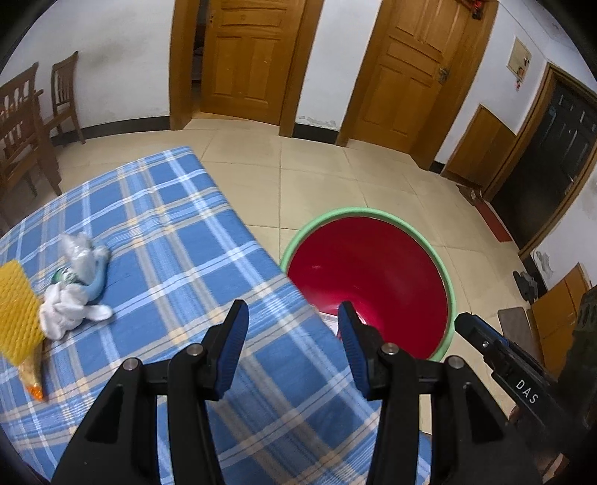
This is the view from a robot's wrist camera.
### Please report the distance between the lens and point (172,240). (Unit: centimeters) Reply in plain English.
Along the camera's viewing axis, point (172,240) is 21.4 cm out.

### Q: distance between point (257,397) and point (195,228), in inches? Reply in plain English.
The direct distance between point (257,397) and point (195,228) works out to 7.0 in.

